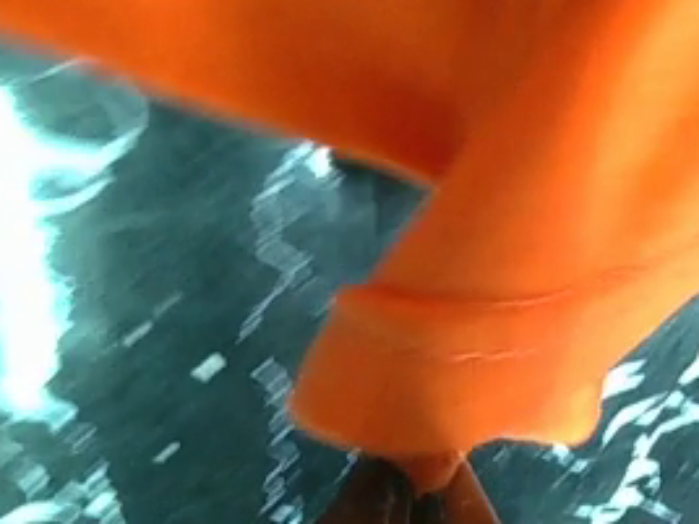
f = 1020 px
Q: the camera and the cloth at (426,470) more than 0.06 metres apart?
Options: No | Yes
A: Yes
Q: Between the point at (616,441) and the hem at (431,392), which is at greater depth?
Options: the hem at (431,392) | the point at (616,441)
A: the point at (616,441)
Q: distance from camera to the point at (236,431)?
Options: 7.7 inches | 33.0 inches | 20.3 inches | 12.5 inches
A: 7.7 inches
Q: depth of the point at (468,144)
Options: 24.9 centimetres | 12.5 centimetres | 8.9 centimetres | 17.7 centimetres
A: 12.5 centimetres
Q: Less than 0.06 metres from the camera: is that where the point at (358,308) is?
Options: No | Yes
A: No
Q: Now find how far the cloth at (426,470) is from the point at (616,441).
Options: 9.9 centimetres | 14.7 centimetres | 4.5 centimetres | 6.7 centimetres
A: 9.9 centimetres
